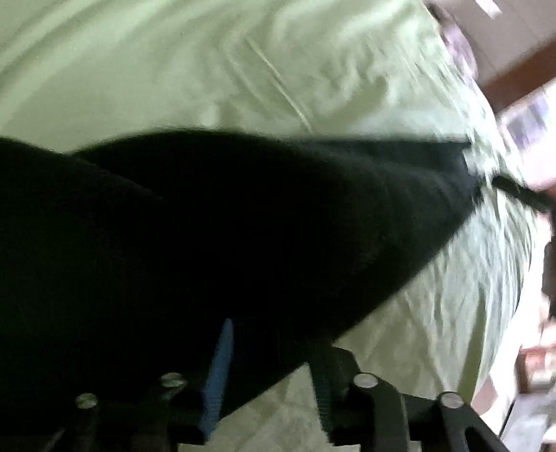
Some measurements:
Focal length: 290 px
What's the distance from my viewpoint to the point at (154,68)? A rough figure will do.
21 cm
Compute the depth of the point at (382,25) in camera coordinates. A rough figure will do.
42 cm
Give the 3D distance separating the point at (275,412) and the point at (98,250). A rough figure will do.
15 cm
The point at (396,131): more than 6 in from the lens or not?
yep
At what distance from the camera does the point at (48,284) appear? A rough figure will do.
11 cm
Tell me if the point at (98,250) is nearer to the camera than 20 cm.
yep
